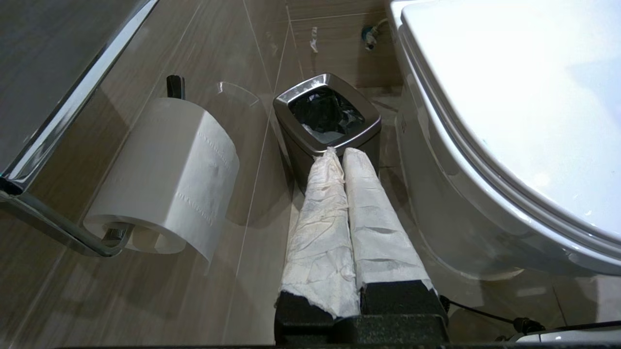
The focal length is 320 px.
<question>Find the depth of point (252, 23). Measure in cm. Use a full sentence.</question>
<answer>Point (252, 23) is at a depth of 60.2 cm.</answer>
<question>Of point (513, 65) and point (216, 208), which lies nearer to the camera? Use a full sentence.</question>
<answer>Of point (513, 65) and point (216, 208), the lower depth value goes to point (216, 208).</answer>
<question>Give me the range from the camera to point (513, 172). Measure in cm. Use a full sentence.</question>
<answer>Seen from the camera, point (513, 172) lies at a depth of 34.4 cm.</answer>
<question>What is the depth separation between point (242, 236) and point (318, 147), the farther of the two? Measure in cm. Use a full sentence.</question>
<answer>Compared with point (242, 236), point (318, 147) is farther from the lens by 8.2 cm.</answer>
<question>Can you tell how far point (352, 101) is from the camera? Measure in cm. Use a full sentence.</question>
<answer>The camera sees point (352, 101) at a depth of 67.4 cm.</answer>
